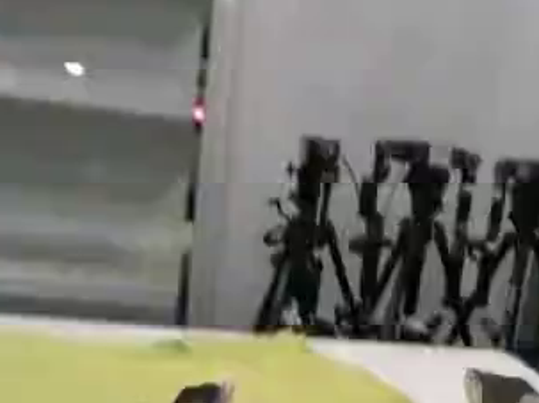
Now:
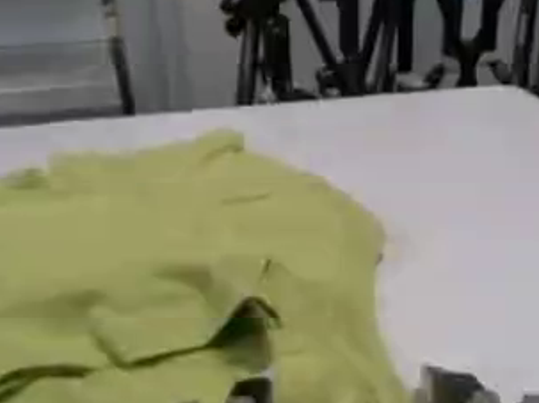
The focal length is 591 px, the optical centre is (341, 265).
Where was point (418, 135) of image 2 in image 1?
[436, 383]
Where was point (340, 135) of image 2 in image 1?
[376, 374]
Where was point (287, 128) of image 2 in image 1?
[333, 361]
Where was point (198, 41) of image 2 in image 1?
[233, 260]
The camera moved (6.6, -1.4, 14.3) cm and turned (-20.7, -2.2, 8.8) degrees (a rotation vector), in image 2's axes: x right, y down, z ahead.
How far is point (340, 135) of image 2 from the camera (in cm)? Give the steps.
In image 1: (376, 374)
Lens distortion: small
Corrected for the turn = (376, 374) rotated by (20.7, 2.2, -8.8) degrees = (399, 150)
Shift in x = 399 - 340 = 59 px
Pixels from centre = 399 - 341 = 58 px
Depth = (focal length · move right - pixels from centre · move ahead) / shift = (591 · 6.6 - 58 · 14.3) / 59 = (3900.6 - 829.4) / 59 = 3071.2 / 59 = 52.1 cm
